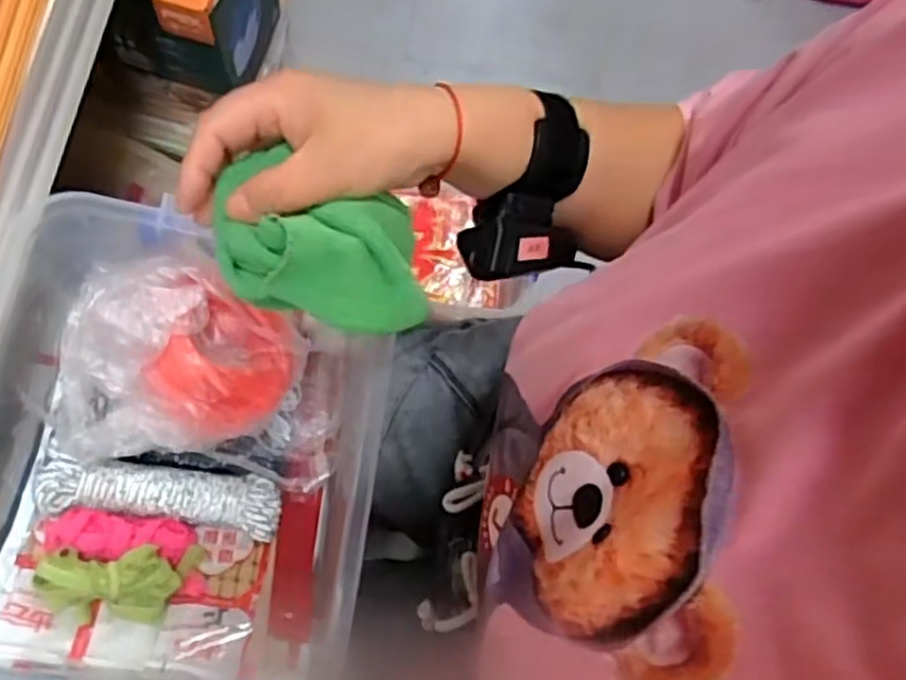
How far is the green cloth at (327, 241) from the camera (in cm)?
38.4
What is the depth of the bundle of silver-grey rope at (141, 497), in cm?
51.6
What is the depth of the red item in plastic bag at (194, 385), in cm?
48.9
